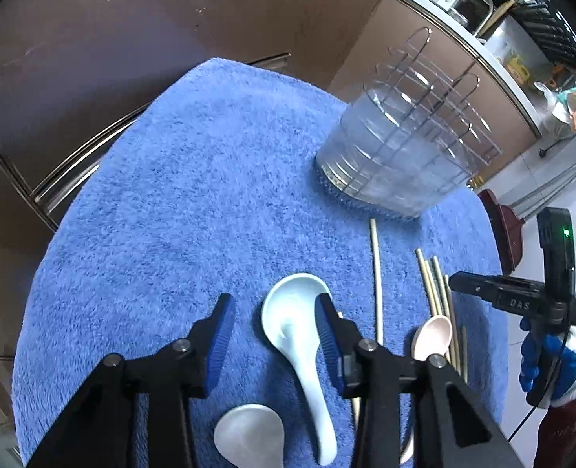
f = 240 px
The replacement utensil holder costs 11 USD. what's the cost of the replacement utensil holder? The replacement utensil holder costs 11 USD.
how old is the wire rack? Can't tell the rack's age from a photo.
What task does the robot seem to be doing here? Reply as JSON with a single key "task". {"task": "picking up utensils from a table"}
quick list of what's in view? spoons, chopsticks, wire rack, blue cloth, gripper jaws, another robot arm
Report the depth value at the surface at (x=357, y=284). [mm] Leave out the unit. 190
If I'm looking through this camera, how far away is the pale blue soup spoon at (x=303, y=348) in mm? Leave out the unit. 147
